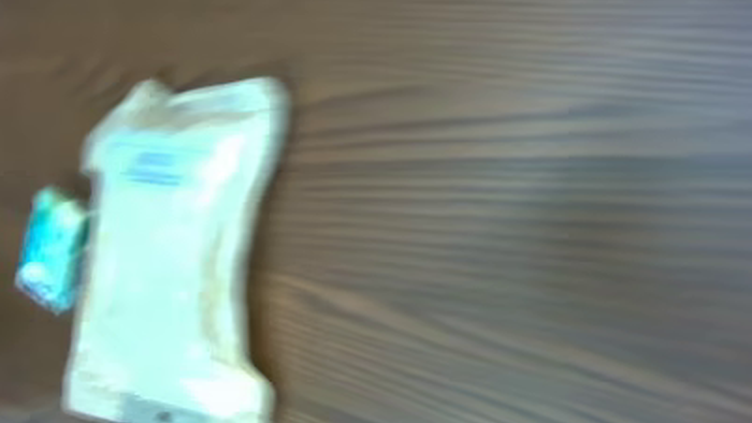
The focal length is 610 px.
real length of the teal packet:
3.2 in
